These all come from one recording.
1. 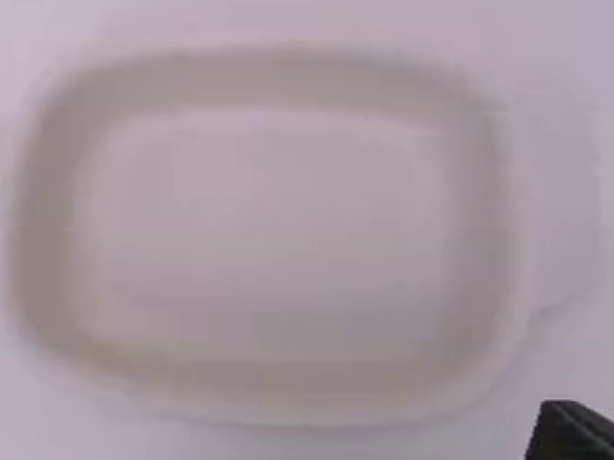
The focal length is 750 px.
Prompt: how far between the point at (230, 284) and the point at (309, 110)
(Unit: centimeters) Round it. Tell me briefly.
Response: Approximately 8 centimeters.

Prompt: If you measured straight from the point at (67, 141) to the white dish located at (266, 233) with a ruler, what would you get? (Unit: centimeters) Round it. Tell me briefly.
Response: approx 9 centimeters

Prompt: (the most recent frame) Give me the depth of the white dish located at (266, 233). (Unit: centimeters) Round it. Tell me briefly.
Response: 31 centimeters or so.

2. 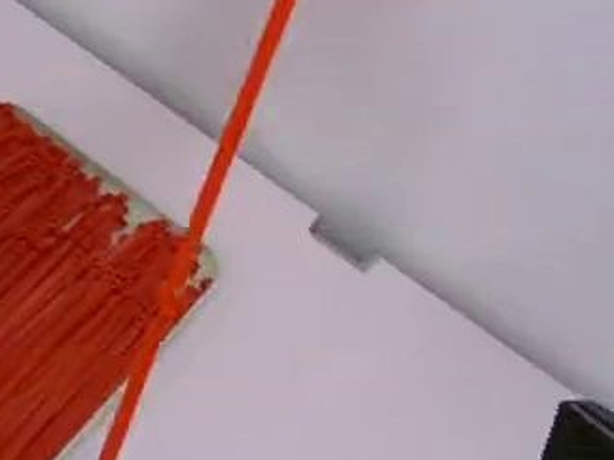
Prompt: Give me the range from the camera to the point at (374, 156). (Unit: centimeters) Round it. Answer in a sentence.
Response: Its depth is about 69 centimeters.

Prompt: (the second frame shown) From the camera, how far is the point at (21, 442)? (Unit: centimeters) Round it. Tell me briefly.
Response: Roughly 46 centimeters from the viewpoint.

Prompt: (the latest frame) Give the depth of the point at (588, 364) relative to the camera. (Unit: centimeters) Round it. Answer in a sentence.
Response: The point at (588, 364) sits about 71 centimeters away.

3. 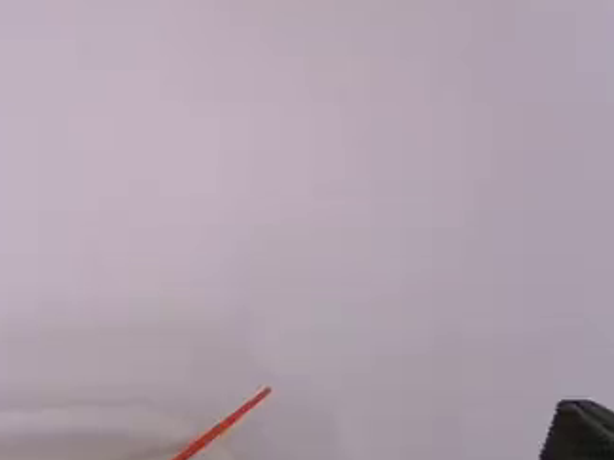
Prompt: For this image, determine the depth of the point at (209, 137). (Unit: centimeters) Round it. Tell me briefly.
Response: About 37 centimeters.

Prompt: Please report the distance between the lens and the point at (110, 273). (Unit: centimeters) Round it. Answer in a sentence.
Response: The point at (110, 273) sits about 34 centimeters away.

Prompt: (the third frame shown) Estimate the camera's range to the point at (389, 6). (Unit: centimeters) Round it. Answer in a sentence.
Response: I'd say 42 centimeters.

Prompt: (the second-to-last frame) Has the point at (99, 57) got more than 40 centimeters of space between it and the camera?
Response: Yep.

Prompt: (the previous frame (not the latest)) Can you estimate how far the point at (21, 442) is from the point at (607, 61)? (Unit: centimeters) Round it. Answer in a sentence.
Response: I'd say 48 centimeters.

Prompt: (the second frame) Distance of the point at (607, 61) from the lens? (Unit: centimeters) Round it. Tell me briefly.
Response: Around 57 centimeters.

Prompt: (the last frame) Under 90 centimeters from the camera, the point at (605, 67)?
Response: Yep.

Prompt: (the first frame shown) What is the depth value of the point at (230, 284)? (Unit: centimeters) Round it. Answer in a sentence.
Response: I'd estimate 31 centimeters.

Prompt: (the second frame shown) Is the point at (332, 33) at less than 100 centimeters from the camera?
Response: Yep.

